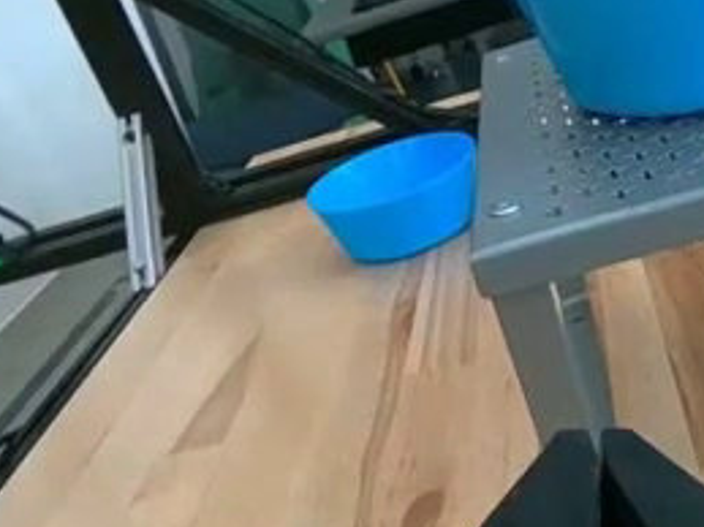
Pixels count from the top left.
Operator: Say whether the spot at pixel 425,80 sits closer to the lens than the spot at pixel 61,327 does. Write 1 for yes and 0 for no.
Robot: 0
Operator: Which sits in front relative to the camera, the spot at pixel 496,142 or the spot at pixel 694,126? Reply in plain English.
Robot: The spot at pixel 694,126, it seems.
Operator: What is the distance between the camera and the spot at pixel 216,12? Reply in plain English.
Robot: Depth: 74.1 cm.
